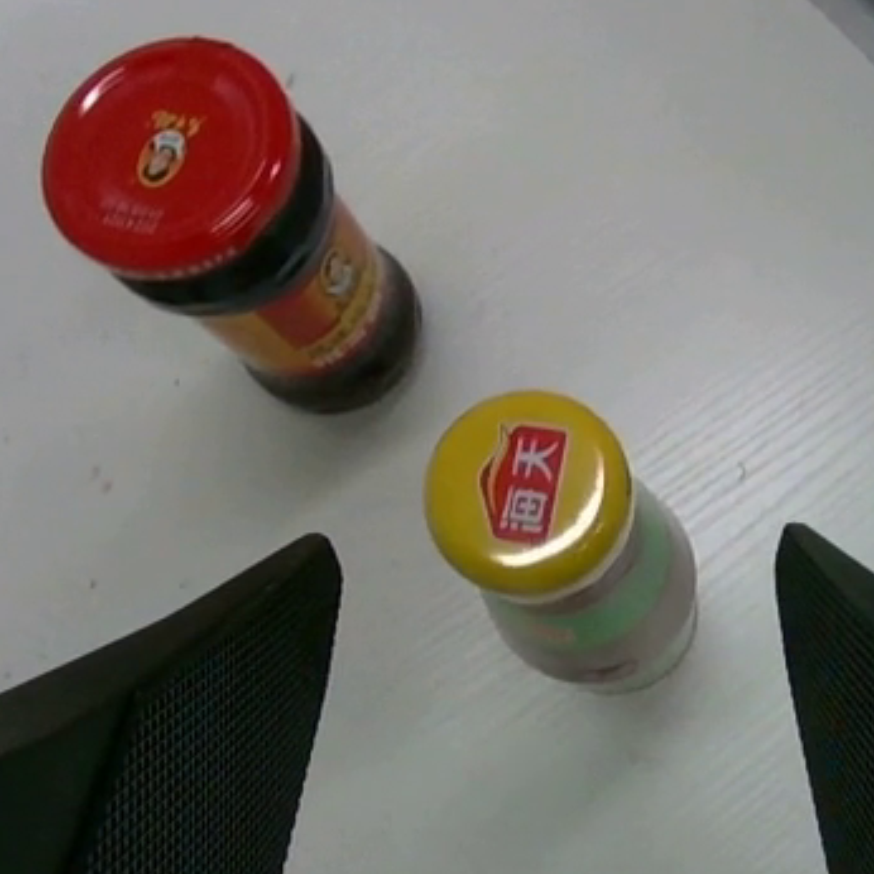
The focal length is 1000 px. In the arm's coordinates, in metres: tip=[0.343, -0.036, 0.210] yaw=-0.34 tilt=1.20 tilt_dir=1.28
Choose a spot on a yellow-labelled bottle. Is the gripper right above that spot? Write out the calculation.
Yellow-labelled bottle: pixel (579, 562)
Spot straight below the gripper: (559, 559)
Gap right in the image: about 0.002 m
Gap up in the image: about 0.000 m
Image right, in the arm's axes = (cos(yaw), sin(yaw)) = (cos(-0.34), sin(-0.34)) = (0.943, -0.333)
Image up, in the arm's axes = (-sin(yaw), cos(yaw)) = (0.333, 0.943)
Move = gap right * image right + gap up * image up = 0.002 * (0.943, -0.333) + 0.000 * (0.333, 0.943) = (0.002, -0.001) m
New position = tip + move = (0.343, -0.036) + (0.002, -0.001) = (0.345, -0.037) m
Length of the move = sqrt(0.002^2 + (-0.001)^2) = 0.002 m
Lined up (within 0.02 m)? 0.002 < 0.02, so yes
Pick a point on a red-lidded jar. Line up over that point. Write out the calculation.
Red-lidded jar: pixel (188, 175)
Spot straight below the gripper: (559, 559)
Gap right in the image: about -0.100 m
Gap up in the image: about 0.108 m
Image right, in the arm's axes = (cos(yaw), sin(yaw)) = (cos(-0.34), sin(-0.34)) = (0.943, -0.333)
Image up, in the arm's axes = (-sin(yaw), cos(yaw)) = (0.333, 0.943)
Move = gap right * image right + gap up * image up = -0.100 * (0.943, -0.333) + 0.108 * (0.333, 0.943) = (-0.058, 0.135) m
New position = tip + move = (0.343, -0.036) + (-0.058, 0.135) = (0.285, 0.099) m
Length of the move = sqrt((-0.058)^2 + 0.135^2) = 0.147 m
Lined up before moving (within 0.02 m)? 0.147 >= 0.02, so no
